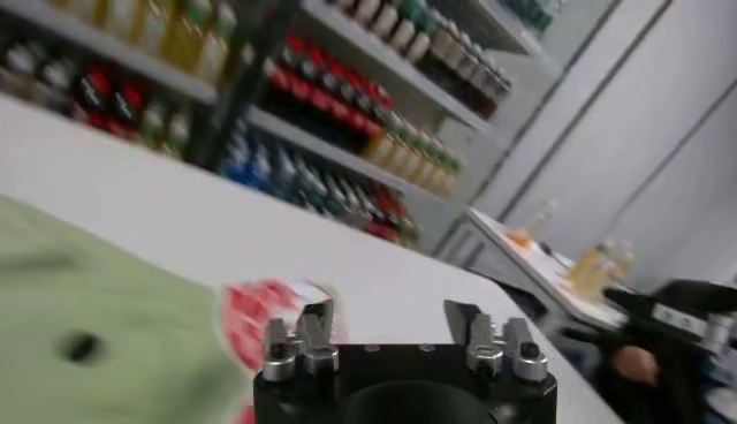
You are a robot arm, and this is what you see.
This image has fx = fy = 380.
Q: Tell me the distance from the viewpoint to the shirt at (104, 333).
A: 0.229 m
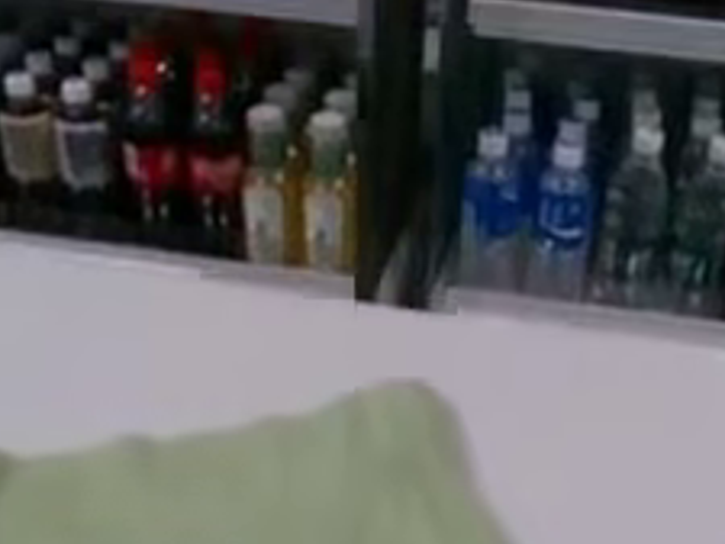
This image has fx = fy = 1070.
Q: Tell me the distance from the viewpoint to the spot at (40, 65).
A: 1.322 m
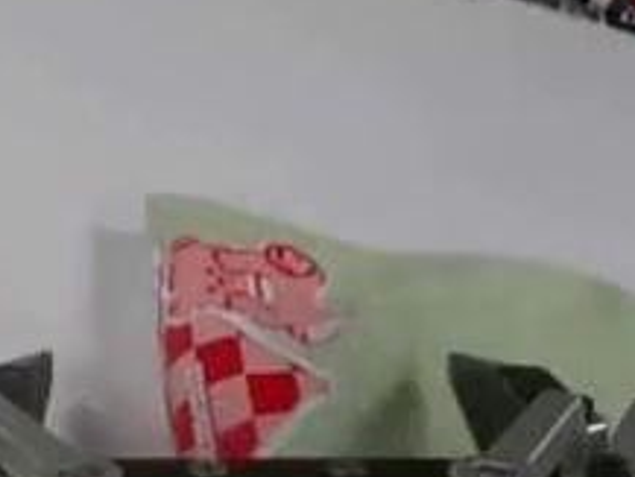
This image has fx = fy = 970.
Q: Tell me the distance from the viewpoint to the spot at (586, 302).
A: 0.389 m
